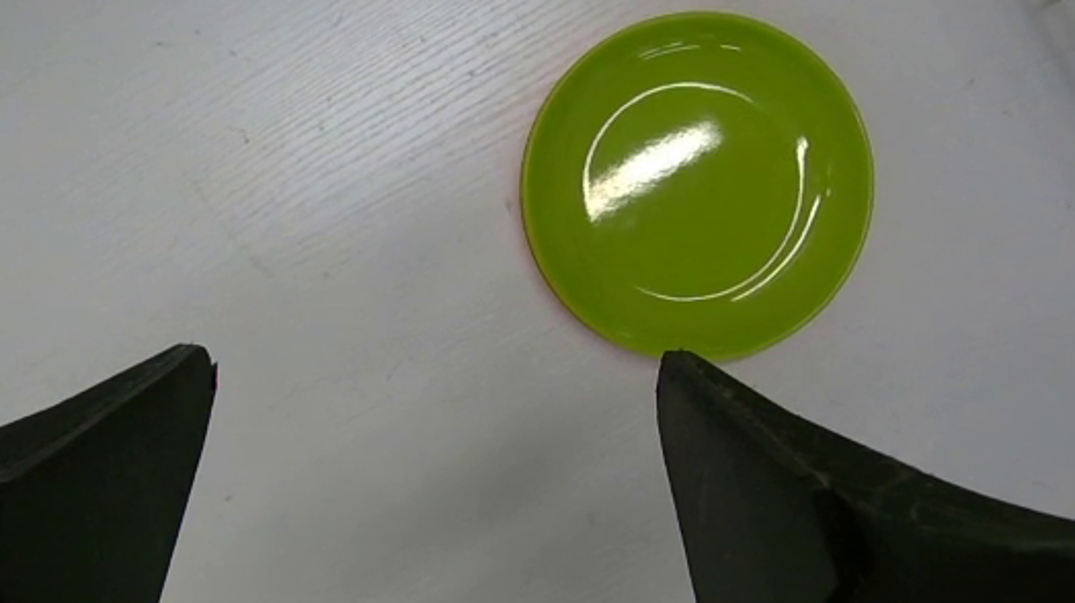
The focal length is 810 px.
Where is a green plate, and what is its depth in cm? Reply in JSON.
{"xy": [700, 181], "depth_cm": 36.2}
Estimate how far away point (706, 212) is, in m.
0.363
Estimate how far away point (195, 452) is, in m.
0.147
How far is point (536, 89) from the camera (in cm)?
36.8
